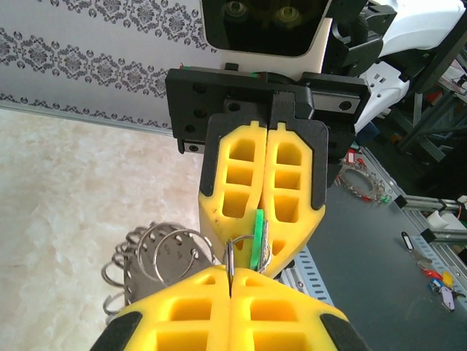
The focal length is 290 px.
Prompt: Sideways and up-down adjustment to point the claw at the key at <256, 240>, in cm? A rough figure will do.
Response: Right 1 centimetre and up 1 centimetre.

Prompt: Tell me the distance from the viewpoint to the key at <256, 240>. Give it in cm. A rough figure will do.
Response: Around 10 centimetres.

